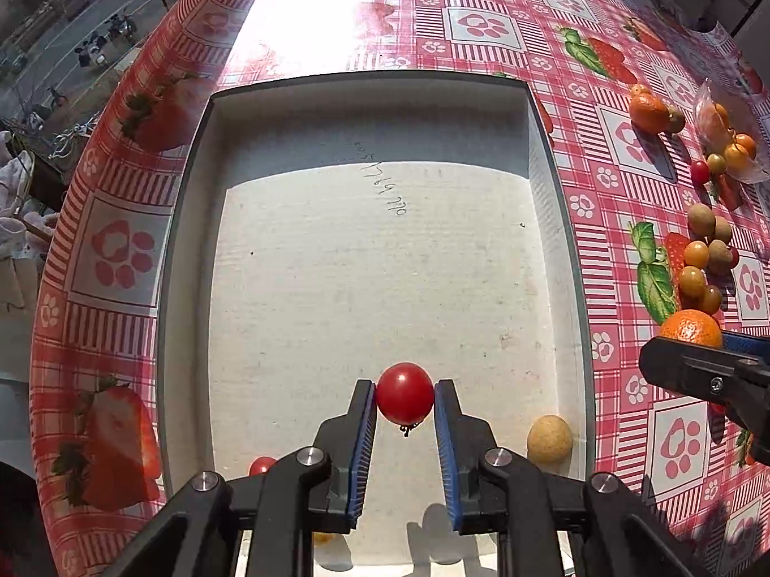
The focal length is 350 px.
1. If a gripper meant to grasp the leftmost of the tan round fruit at pixel [549, 438] or the cherry tomato at pixel [404, 391] in the image slipped onto the other one, which did it end up grasping?
the tan round fruit
2. After rotating the picture a whole turn, is the cherry tomato at pixel [404, 391] on the left or right of the tan round fruit at pixel [549, 438]?
left
3. Suppose scene points in front of the lens get negative z values. Which object's z is the maximum of the two, the tan round fruit at pixel [549, 438] or the cherry tomato at pixel [404, 391]?
the cherry tomato
